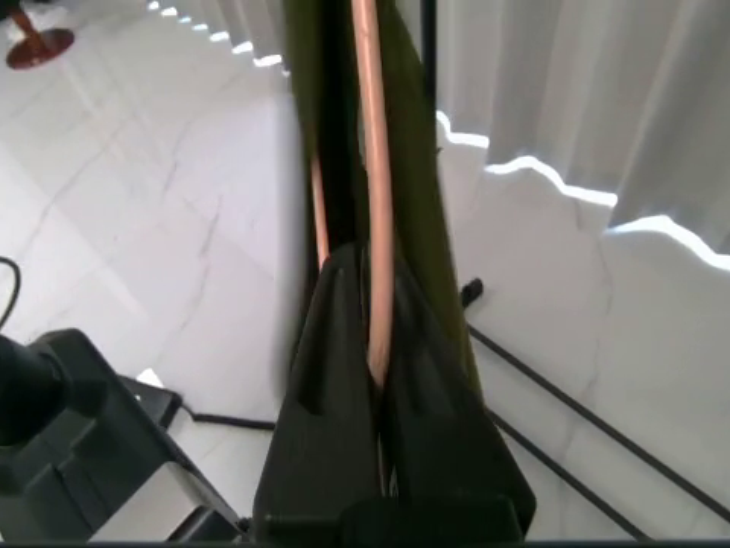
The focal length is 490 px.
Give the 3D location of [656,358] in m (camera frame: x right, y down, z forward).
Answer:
(0.666, 0.194, 1.185)

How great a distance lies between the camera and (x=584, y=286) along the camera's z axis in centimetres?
131.5

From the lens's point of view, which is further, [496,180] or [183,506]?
[496,180]

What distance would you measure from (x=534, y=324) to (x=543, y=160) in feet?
1.81

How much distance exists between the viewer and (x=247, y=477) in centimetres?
111.1

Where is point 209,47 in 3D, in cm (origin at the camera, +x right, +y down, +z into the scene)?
(-74.9, -108.6, 228.8)

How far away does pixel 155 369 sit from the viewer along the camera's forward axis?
1.30 meters

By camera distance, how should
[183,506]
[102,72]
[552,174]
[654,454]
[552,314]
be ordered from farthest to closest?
[102,72] → [552,174] → [552,314] → [654,454] → [183,506]

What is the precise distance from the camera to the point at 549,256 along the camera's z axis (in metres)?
1.38

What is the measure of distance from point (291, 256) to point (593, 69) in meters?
0.92

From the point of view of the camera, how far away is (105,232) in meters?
1.64

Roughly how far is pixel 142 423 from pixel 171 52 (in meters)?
2.37

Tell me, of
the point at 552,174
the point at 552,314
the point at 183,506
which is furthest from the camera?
the point at 552,174

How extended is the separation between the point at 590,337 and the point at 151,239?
1.34 metres

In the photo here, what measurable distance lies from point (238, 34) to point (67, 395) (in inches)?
85.38

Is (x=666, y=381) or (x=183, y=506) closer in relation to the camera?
(x=183, y=506)

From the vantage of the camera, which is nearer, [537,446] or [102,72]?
[537,446]

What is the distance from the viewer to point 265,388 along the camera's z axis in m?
1.24

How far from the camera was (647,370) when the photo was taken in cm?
117.0

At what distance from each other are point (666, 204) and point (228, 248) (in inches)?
48.49

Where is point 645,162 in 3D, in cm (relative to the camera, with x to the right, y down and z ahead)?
(68.0, -27.3, 125.4)

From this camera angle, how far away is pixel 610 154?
4.426 ft

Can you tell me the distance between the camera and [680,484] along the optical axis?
3.368 feet
